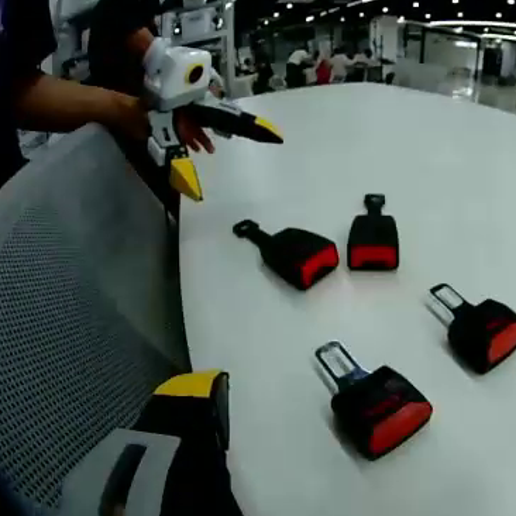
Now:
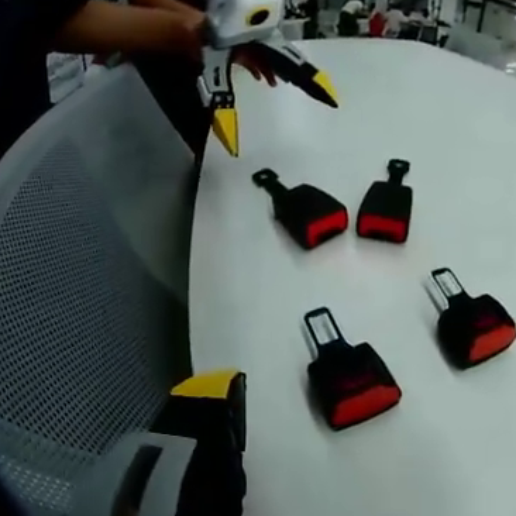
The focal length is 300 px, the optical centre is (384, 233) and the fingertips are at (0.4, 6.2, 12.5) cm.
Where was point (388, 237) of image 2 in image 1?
[380, 265]
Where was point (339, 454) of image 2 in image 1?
[378, 481]
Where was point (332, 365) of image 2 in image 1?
[354, 396]
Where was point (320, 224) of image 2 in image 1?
[312, 263]
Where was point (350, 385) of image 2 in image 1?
[377, 410]
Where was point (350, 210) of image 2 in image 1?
[338, 246]
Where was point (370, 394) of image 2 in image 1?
[400, 415]
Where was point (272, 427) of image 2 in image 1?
[306, 469]
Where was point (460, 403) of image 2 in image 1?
[487, 406]
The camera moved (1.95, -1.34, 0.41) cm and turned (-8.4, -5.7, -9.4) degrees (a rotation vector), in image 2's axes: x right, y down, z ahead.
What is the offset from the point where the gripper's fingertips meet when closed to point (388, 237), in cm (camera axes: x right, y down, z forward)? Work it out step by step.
Match in image 1: (380, 265)
Lens distortion: small
Corrected for the turn = (380, 265) rotated by (8.4, 5.7, 9.4) degrees = (408, 222)
Parallax in x = 408 - 388 = 20 px
Pixels from centre = 408 - 384 = 24 px
Depth = (focal length * move right - pixels from centre * move ahead) / parallax = (300 * 1.95 - 24 * 0.41) / 20 = (585 - 9.84) / 20 = 575.16 / 20 = 28.8 cm
Right of the camera = (x - centre x) * depth / focal length = (388 - 384) * 28.8 / 300 = 0.4 cm
Down from the camera = (y - centre y) * depth / focal length = (237 - 233) * 28.8 / 300 = 0.4 cm
Offset = (right, down, depth) - fingertips = (0.4, 0.4, 28.8) - (0.4, 6.2, 12.5) = (0.0, -5.8, 16.3) cm
Between the fingers? no
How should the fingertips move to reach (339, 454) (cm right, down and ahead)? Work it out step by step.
Match in image 1: (378, 481)
Lens distortion: too large to triangulate
Depth ≈ 15.3 cm
Right of the camera ≈ -2.9 cm
Down from the camera ≈ 14.3 cm
Offset = (right, down, depth) - fingertips = (-2.9, 14.3, 15.3) - (0.4, 6.2, 12.5) = (-3.3, 8.1, 2.8) cm
Between the fingers? no
